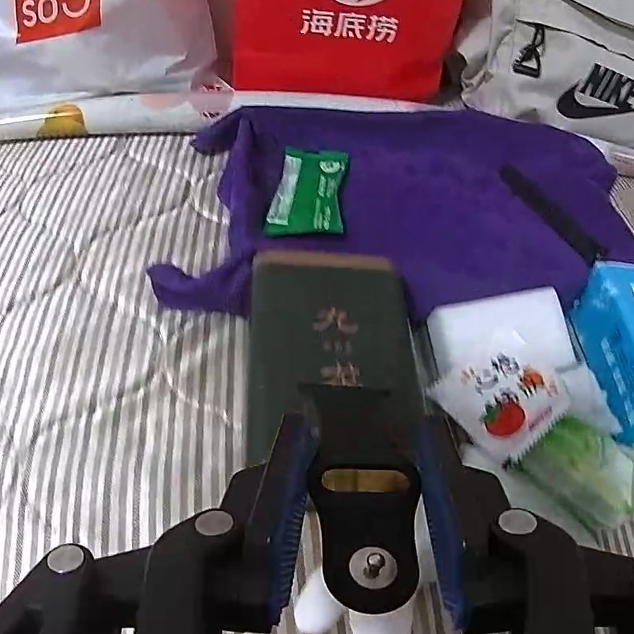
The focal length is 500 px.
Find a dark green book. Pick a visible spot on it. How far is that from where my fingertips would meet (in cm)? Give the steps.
Where the fingertips would meet: pixel (362, 432), depth ≈ 13.1 cm
Dark green book: pixel (328, 316), depth ≈ 23.3 cm
Forward = object depth - fingertip depth = 23.3 - 13.1 = 10.2 cm
Right of the fingertips ≈ -1.6 cm
Down from the fingertips ≈ -2.9 cm
Distance = √(forward² + right² + down²) = √(10.2² + (-1.6)² + (-2.9)²) = 10.7 cm
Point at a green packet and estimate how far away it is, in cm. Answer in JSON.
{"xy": [306, 200], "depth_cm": 36.6}
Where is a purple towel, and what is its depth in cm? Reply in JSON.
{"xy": [426, 200], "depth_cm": 40.7}
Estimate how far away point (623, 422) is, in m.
0.278
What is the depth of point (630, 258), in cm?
37.8
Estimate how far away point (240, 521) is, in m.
0.081
